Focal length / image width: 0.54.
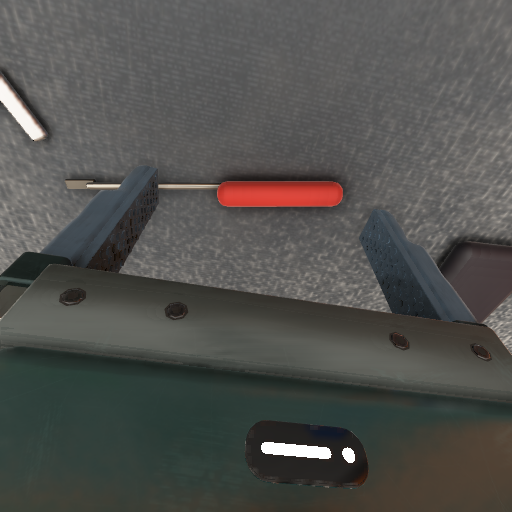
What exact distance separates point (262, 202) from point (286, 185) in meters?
0.017

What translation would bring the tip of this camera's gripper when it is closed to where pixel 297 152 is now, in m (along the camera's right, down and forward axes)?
(0.018, -0.033, 0.013)

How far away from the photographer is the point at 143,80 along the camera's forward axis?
0.142m

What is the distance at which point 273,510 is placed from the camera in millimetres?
38

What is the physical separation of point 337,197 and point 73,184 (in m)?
0.160

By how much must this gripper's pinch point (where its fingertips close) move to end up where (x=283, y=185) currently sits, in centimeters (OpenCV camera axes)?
(1.0, -1.4, 1.4)

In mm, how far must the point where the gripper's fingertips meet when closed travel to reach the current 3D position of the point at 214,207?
50

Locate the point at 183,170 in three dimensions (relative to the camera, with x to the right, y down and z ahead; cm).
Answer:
(-4.4, -5.1, 17.2)

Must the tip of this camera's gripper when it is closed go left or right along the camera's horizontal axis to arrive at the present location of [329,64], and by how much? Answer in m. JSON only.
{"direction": "right", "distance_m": 0.030}

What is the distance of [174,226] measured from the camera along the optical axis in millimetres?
197

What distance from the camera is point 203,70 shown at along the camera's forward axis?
0.457 feet

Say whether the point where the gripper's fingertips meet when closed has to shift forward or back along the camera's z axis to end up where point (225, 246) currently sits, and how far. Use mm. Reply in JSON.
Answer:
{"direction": "forward", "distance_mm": 57}

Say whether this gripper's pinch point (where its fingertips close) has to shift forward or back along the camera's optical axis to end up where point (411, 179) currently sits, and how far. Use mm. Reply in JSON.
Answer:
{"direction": "forward", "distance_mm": 22}

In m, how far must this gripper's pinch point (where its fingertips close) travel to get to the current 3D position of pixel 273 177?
0.032

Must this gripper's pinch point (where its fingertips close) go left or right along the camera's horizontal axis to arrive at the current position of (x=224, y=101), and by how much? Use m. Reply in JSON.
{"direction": "left", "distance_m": 0.022}

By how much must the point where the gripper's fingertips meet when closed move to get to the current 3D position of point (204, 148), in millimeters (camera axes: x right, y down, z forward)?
(-35, -35, 13)

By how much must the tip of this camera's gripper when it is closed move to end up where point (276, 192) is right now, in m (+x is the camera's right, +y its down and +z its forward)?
(0.006, -0.010, 0.013)

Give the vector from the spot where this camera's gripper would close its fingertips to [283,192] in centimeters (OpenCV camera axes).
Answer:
(1.0, -1.0, 1.3)

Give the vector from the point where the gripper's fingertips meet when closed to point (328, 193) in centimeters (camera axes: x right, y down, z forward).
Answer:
(3.6, -1.0, 1.4)
